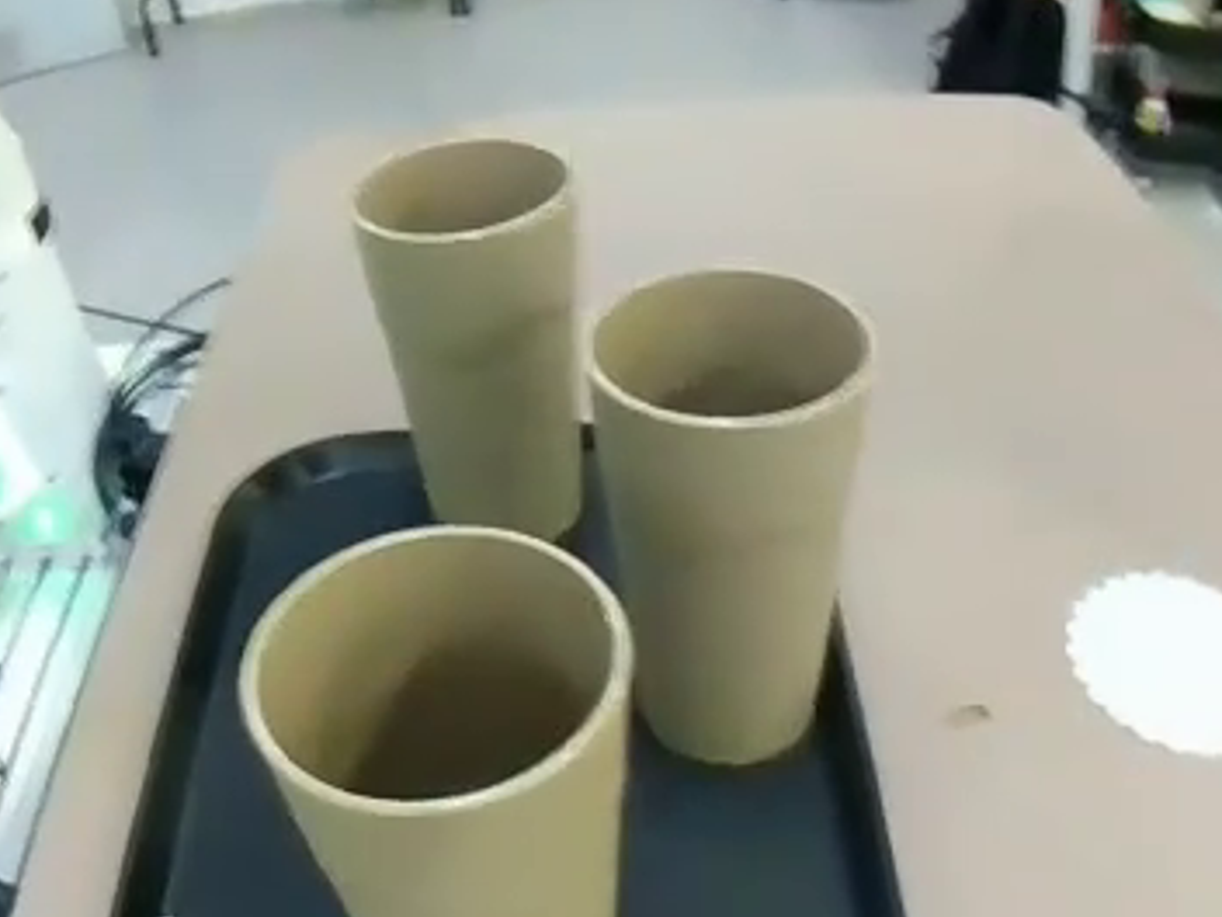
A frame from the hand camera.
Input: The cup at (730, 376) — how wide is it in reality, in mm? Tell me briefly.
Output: The span of the cup at (730, 376) from edge to edge is 69 millimeters.
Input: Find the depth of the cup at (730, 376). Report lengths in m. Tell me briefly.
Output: In camera coordinates, the cup at (730, 376) has a depth of 0.406 meters.
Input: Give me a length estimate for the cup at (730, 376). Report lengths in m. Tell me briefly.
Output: In the real world, the longest dimension of the cup at (730, 376) is about 0.169 meters.
